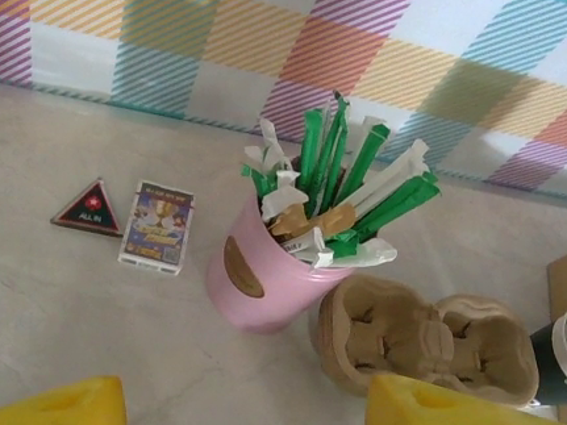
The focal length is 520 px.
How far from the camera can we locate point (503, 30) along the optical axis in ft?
1.770

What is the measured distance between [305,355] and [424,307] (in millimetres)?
123

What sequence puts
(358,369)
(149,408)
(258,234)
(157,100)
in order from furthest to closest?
(157,100), (358,369), (149,408), (258,234)

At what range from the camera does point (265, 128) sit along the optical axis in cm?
35.9

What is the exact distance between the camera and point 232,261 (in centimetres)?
43.5

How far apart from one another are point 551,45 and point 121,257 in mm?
490

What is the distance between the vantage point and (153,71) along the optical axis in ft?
1.822

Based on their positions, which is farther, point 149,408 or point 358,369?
point 358,369

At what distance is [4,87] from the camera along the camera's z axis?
0.543m

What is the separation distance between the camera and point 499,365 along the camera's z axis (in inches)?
20.86

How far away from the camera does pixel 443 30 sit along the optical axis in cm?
53.4

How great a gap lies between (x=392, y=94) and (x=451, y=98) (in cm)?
7.2

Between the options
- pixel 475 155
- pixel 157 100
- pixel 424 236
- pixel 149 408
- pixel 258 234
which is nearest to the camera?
pixel 258 234

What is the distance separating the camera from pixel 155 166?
553mm

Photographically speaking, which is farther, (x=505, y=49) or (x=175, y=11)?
(x=505, y=49)

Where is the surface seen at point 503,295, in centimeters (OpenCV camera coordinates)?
(26.3, 10.0, 64.4)

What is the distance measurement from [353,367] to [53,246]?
29.2 centimetres

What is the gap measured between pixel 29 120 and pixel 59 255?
0.161 metres

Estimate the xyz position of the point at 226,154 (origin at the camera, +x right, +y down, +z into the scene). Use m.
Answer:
(-0.066, -0.067, 0.596)

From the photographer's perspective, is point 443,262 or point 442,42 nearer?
point 442,42

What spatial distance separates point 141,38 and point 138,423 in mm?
368

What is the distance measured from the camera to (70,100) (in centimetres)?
56.3

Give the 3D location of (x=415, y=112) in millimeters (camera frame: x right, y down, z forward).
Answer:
(157, -120, 635)
